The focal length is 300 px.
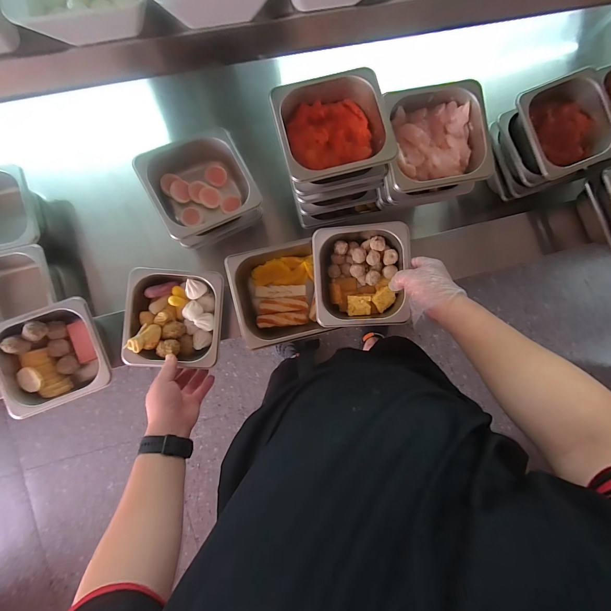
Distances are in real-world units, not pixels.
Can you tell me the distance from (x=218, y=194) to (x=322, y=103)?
0.801 ft

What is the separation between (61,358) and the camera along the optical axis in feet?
1.789

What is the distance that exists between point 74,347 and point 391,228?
60.4 cm

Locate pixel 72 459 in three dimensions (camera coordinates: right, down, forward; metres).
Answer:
(-0.985, 0.650, 1.284)

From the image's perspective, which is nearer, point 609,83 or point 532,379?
point 532,379

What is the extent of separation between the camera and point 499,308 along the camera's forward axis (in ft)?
5.036

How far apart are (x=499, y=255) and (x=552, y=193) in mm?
799

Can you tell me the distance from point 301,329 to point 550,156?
2.028 ft

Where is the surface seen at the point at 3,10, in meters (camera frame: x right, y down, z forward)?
(-0.321, -0.315, 0.324)

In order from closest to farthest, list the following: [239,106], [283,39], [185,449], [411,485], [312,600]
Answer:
[312,600], [411,485], [185,449], [283,39], [239,106]

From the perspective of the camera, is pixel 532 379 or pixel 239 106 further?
pixel 239 106

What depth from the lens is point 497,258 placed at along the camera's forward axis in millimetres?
1465

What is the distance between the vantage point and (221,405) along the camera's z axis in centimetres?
139.7

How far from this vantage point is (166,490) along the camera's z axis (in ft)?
1.326

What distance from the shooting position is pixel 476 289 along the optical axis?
1.500 metres

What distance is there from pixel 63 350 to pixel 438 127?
2.536ft

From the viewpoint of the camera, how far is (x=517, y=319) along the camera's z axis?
1570 millimetres

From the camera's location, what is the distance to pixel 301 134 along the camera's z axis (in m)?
0.506

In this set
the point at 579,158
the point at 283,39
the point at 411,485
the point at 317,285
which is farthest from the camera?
the point at 283,39

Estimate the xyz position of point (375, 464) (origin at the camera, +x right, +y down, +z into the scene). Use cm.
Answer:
(5.9, 13.4, 25.6)

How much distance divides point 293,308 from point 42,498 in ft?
4.929

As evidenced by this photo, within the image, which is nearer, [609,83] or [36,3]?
[36,3]

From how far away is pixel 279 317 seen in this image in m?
0.594
